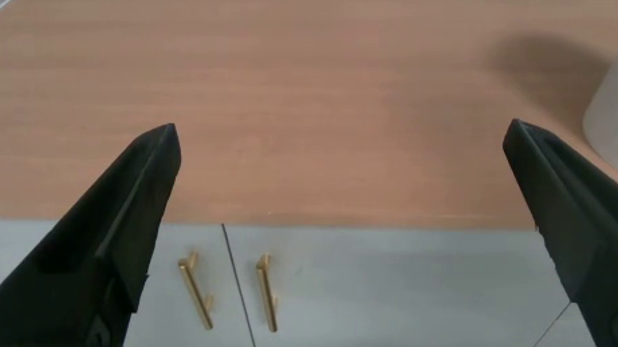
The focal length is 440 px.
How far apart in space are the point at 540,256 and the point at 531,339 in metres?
0.245

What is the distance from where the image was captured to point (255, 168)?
1.463 feet

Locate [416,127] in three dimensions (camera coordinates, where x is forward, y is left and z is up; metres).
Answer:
(0.489, -0.121, 0.051)

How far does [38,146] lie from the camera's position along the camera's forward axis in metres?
0.478

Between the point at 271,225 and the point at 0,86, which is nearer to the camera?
the point at 271,225

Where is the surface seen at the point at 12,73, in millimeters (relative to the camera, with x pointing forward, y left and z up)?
(584, 400, 136)

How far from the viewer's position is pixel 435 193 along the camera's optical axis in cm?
41.8

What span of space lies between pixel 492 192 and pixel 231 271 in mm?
298

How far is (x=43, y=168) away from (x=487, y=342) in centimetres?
63.3

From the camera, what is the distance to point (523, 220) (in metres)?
0.399

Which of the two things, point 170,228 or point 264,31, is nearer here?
point 170,228

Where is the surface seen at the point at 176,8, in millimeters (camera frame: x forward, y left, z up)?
(715, 219, 273)

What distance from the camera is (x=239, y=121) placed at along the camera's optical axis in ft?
1.639

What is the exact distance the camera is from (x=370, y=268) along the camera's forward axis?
495mm

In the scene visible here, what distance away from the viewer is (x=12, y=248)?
1.616 ft

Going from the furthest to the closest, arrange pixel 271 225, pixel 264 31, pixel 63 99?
pixel 264 31 > pixel 63 99 > pixel 271 225

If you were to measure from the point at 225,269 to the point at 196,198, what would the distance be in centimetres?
12.7

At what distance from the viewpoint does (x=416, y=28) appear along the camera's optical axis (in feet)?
2.165

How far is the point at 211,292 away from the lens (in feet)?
1.825

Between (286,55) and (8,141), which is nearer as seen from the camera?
(8,141)

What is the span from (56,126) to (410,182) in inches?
15.81

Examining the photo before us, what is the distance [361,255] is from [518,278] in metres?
0.190

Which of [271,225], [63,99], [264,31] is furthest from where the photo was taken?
[264,31]
